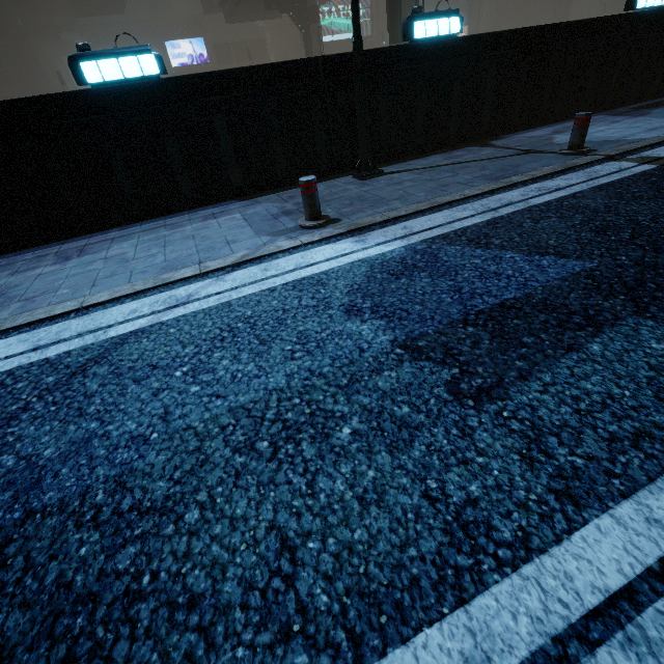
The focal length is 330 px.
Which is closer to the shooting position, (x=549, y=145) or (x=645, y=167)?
(x=645, y=167)

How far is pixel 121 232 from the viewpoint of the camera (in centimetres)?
570

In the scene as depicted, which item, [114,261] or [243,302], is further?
[114,261]

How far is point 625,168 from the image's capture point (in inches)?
189

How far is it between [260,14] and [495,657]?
145 feet

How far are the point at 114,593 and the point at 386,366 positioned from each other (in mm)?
1694

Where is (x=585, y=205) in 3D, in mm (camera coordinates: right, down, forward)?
(2971, -1476, 3889)

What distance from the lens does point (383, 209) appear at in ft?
15.8

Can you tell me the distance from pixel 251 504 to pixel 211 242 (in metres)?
3.96

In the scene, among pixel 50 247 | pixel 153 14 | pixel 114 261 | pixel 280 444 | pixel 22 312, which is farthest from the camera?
pixel 153 14

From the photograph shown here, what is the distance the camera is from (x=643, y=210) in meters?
3.58

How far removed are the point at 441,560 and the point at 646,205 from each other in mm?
4483

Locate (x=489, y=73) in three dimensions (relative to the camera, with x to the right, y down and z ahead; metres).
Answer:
(3.45, -5.68, 7.28)

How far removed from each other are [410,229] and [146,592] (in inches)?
154

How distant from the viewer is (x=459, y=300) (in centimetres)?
267

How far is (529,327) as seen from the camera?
229 centimetres

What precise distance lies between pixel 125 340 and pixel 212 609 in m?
2.31

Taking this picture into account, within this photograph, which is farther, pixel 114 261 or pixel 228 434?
pixel 114 261

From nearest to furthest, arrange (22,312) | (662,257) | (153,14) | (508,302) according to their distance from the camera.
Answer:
(508,302) → (662,257) → (22,312) → (153,14)

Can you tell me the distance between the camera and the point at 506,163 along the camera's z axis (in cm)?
597

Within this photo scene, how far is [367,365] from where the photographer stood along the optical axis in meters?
2.20

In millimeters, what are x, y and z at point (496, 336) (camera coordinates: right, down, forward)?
(1117, 32, 2256)

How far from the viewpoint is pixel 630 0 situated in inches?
314
